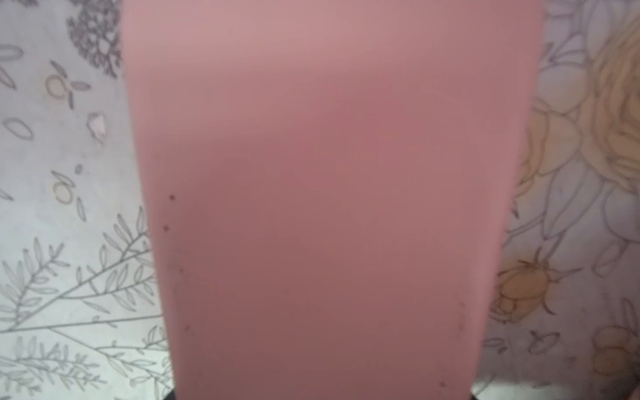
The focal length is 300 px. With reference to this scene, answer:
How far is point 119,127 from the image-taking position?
0.278 ft

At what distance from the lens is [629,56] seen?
69 mm

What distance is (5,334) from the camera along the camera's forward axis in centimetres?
9.8

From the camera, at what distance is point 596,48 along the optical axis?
6.9 centimetres

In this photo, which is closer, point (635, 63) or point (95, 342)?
point (635, 63)

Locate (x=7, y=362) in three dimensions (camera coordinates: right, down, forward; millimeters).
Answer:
(-112, 55, 101)

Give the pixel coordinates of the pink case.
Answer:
(329,191)

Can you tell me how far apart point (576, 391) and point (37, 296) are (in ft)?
0.613

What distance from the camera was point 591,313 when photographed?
0.293 feet

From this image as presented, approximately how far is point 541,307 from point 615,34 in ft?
0.221

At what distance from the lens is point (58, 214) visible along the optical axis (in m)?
0.090

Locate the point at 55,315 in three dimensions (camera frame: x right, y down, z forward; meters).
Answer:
(-0.091, 0.037, 0.098)

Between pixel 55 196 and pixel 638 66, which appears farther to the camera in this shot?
pixel 55 196

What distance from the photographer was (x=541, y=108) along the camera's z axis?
7.3 centimetres

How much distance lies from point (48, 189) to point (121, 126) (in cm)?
3.1

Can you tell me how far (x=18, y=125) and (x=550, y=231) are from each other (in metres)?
0.151

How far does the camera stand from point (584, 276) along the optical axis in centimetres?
8.5
